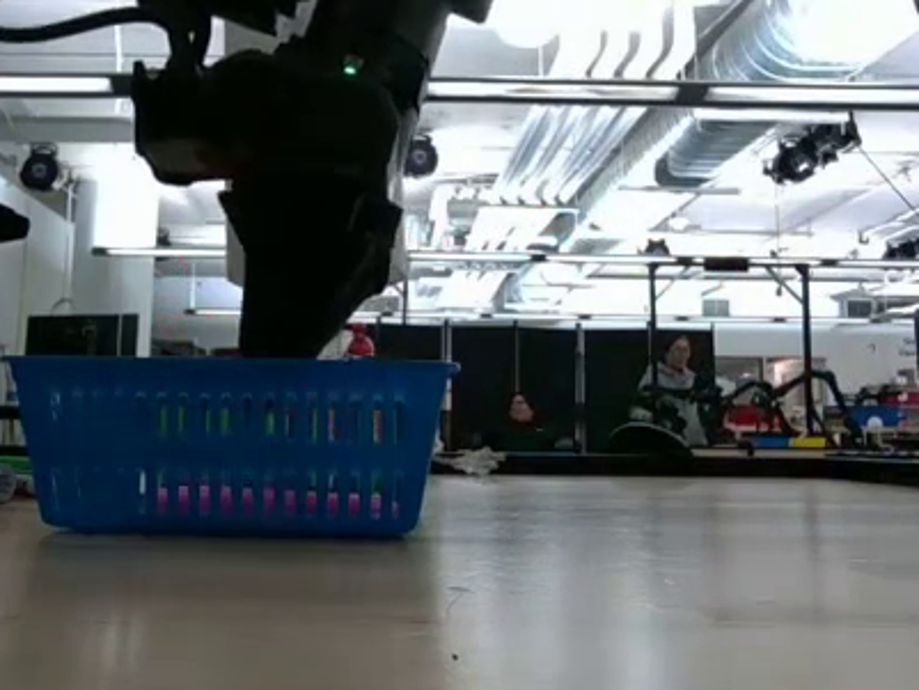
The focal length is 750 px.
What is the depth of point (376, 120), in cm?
22.1
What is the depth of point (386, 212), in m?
0.32
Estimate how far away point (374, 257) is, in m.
0.37
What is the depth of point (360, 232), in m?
0.27
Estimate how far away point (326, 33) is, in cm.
29.9
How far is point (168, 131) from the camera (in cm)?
29.3
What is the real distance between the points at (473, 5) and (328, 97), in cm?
15.6
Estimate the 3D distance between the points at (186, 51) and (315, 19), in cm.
5.9
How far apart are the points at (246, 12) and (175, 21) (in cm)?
4.7
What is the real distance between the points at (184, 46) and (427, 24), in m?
0.10
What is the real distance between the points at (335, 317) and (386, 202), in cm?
5.3
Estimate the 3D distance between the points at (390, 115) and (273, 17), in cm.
14.9
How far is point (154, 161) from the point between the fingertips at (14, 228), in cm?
11.8
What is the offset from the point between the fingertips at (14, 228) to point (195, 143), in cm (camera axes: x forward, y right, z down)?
-8.7, 11.5, -1.9
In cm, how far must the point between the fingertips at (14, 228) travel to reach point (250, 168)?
14.7
